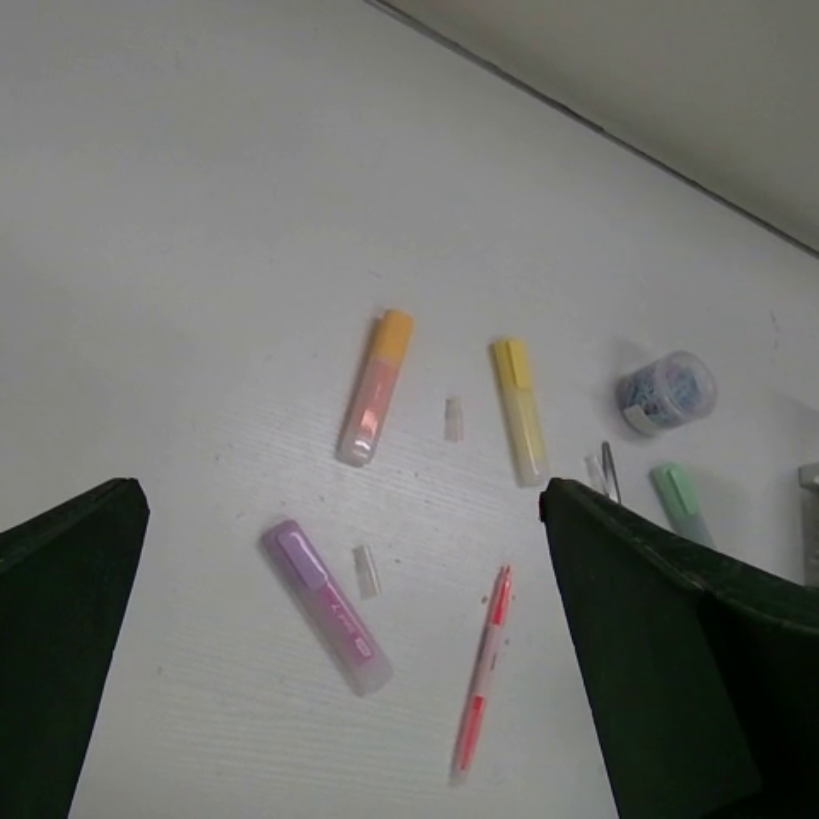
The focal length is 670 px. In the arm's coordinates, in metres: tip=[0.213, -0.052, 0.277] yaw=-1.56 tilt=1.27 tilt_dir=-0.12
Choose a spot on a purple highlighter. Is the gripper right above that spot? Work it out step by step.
Purple highlighter: at (287, 545)
Where the gripper would land: (184, 599)
Gap right in the picture ≈ 0.057 m
Gap up in the picture ≈ 0.033 m
Picture right, in the arm's axes = (cos(yaw), sin(yaw)) = (cos(-1.56), sin(-1.56)) = (0.011, -1.000)
Picture up, in the arm's axes = (-sin(yaw), cos(yaw)) = (1.000, 0.011)
Move = gap right * picture right + gap up * picture up = 0.057 * (0.011, -1.000) + 0.033 * (1.000, 0.011) = (0.034, -0.057) m
Target = tip + move = (0.213, -0.052) + (0.034, -0.057) = (0.247, -0.109) m
Distance to move = sqrt(0.034^2 + (-0.057)^2) = 0.066 m
Lined up (within 0.02 m)? 0.066 >= 0.02, so no
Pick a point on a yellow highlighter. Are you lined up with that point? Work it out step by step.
Yellow highlighter: at (511, 354)
Where the gripper would land: (184, 599)
Gap right in the picture ≈ 0.230 m
Gap up in the picture ≈ 0.192 m
Picture right, in the arm's axes = (cos(yaw), sin(yaw)) = (cos(-1.56), sin(-1.56)) = (0.011, -1.000)
Picture up, in the arm's axes = (-sin(yaw), cos(yaw)) = (1.000, 0.011)
Move = gap right * picture right + gap up * picture up = 0.230 * (0.011, -1.000) + 0.192 * (1.000, 0.011) = (0.195, -0.228) m
Target = tip + move = (0.213, -0.052) + (0.195, -0.228) = (0.408, -0.280) m
Distance to move = sqrt(0.195^2 + (-0.228)^2) = 0.300 m
Lined up (within 0.02 m)? 0.300 >= 0.02, so no
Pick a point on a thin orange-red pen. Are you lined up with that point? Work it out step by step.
Thin orange-red pen: at (504, 587)
Where the gripper would land: (184, 599)
Gap right in the picture ≈ 0.220 m
Gap up in the picture ≈ 0.015 m
Picture right, in the arm's axes = (cos(yaw), sin(yaw)) = (cos(-1.56), sin(-1.56)) = (0.011, -1.000)
Picture up, in the arm's axes = (-sin(yaw), cos(yaw)) = (1.000, 0.011)
Move = gap right * picture right + gap up * picture up = 0.220 * (0.011, -1.000) + 0.015 * (1.000, 0.011) = (0.017, -0.220) m
Target = tip + move = (0.213, -0.052) + (0.017, -0.220) = (0.230, -0.272) m
Distance to move = sqrt(0.017^2 + (-0.220)^2) = 0.221 m
Lined up (within 0.02 m)? 0.221 >= 0.02, so no
